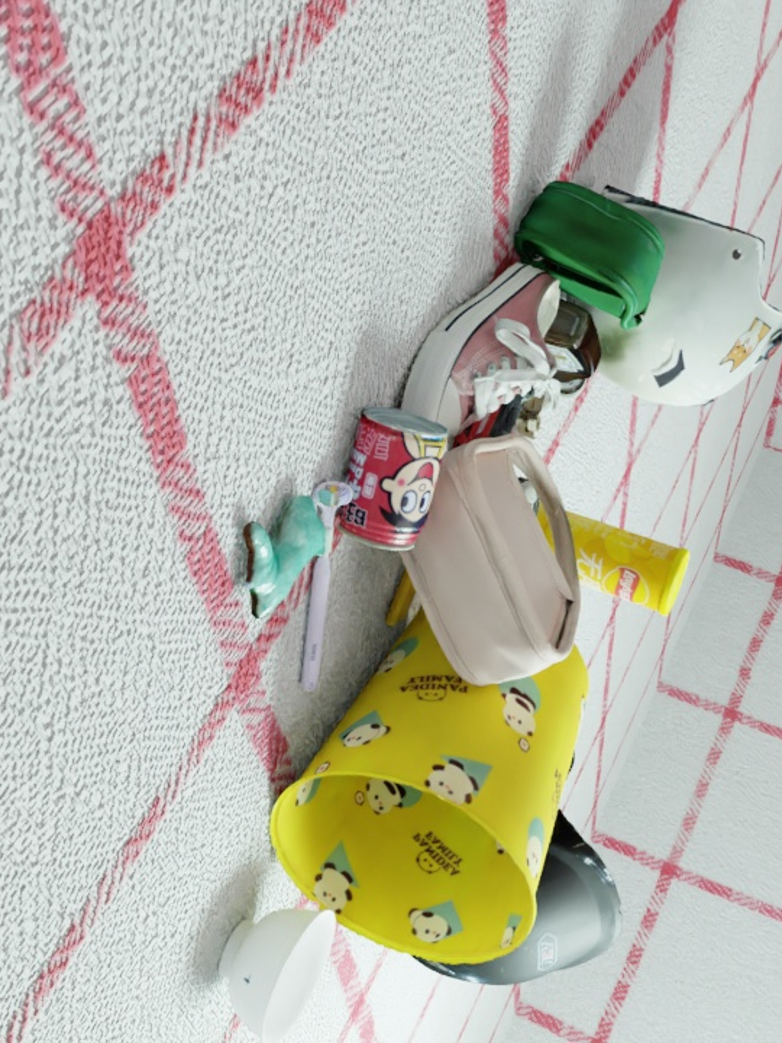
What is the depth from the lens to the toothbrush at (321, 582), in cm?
100.1
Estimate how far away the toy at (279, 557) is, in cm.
89.7
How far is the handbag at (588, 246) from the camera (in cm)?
118.5
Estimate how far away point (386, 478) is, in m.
0.96
